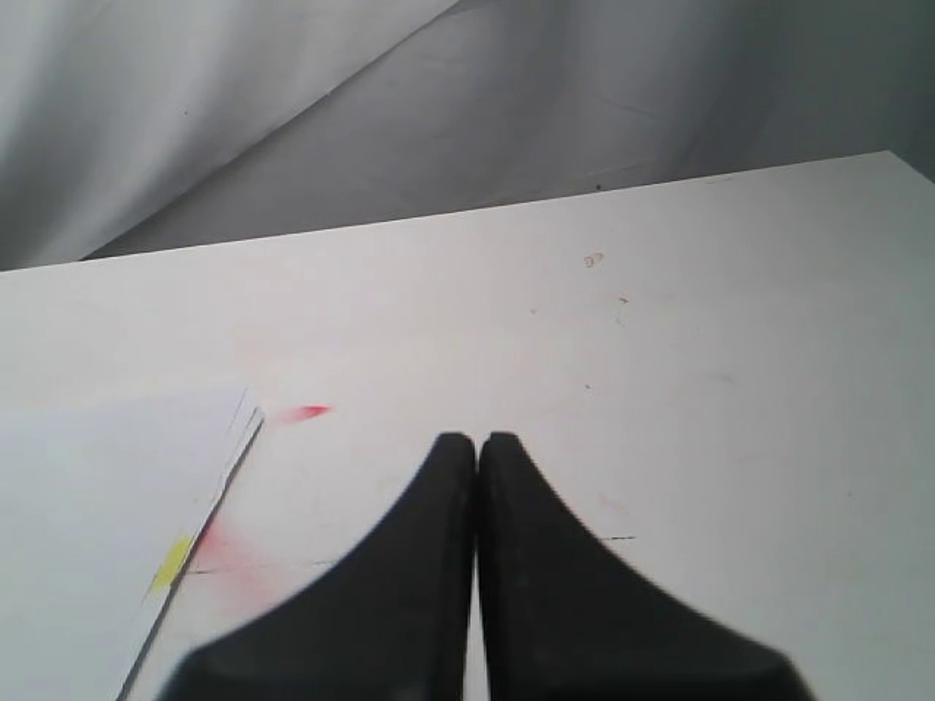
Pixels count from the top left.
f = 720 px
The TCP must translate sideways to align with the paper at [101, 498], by 206 millimeters left.
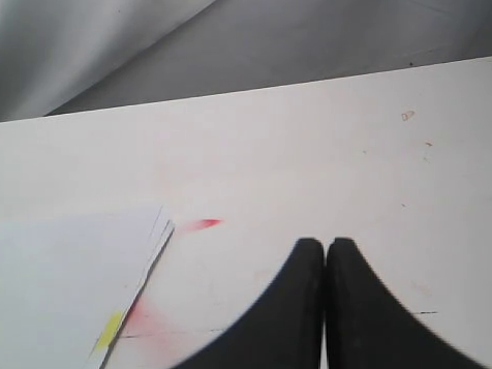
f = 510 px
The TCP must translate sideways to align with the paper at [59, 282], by 207 millimeters left.
